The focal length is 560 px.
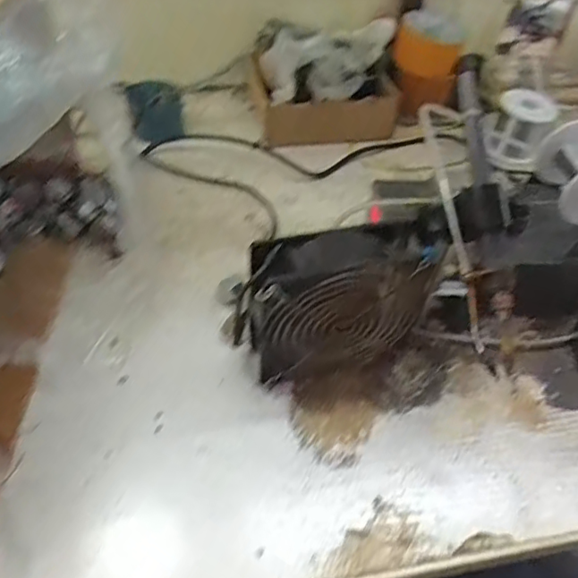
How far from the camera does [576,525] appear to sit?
0.372 metres

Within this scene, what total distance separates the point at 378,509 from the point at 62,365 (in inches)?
10.07

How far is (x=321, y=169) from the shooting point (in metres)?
0.620

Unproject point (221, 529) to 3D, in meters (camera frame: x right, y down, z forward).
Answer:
(-0.043, 0.155, 0.359)

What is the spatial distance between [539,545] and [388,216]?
26.8cm

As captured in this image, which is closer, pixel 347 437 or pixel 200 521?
pixel 200 521

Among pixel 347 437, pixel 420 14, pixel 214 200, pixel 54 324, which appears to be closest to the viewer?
pixel 347 437

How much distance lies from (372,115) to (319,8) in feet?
0.671

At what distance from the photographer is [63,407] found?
40.8 cm

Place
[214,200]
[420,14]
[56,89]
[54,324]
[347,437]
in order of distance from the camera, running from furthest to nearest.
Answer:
[420,14]
[214,200]
[54,324]
[347,437]
[56,89]

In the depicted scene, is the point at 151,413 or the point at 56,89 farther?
the point at 151,413

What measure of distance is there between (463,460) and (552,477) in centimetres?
6.3

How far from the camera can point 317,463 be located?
15.52 inches

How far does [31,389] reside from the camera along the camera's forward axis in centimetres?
40.8

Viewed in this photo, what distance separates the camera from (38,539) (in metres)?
0.344

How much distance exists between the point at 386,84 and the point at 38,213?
0.425 metres

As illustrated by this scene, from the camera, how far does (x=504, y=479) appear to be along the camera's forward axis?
39.2 cm

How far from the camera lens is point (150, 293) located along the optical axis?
0.484 metres

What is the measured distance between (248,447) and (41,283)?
0.234 metres

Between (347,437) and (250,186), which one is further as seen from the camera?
(250,186)

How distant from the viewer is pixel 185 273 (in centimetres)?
50.3

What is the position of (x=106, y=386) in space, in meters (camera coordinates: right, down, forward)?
(-0.141, 0.075, 0.429)

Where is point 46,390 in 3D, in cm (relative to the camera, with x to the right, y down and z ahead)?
(-17.9, 7.5, 41.1)
